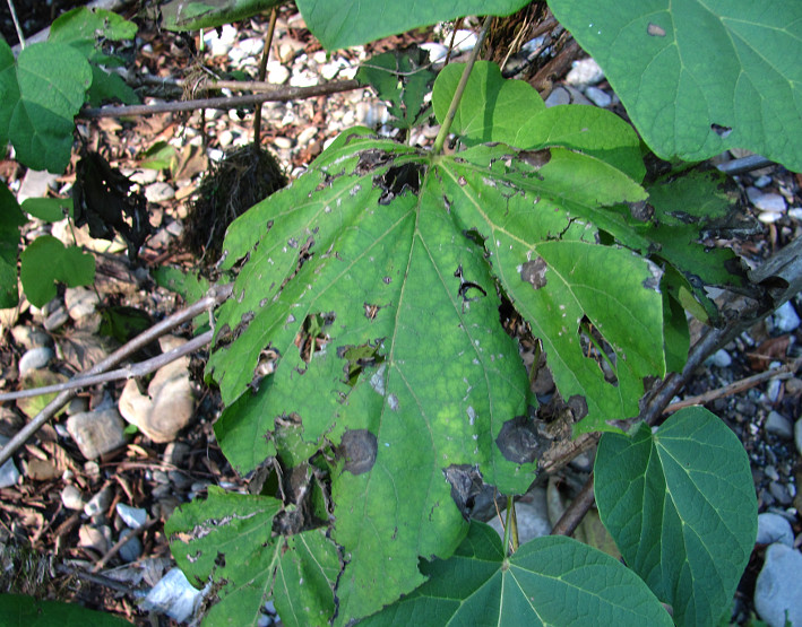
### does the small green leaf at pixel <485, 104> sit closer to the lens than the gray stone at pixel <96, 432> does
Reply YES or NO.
YES

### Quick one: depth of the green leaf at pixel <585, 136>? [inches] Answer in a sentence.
The camera is separated from the green leaf at pixel <585, 136> by 17.7 inches.

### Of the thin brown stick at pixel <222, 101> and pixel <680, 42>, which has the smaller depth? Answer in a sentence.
Of the thin brown stick at pixel <222, 101> and pixel <680, 42>, the one in front from the camera's view is pixel <680, 42>.

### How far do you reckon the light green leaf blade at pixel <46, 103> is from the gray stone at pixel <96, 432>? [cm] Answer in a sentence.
A straight line from the light green leaf blade at pixel <46, 103> to the gray stone at pixel <96, 432> would be 32.4 centimetres long.

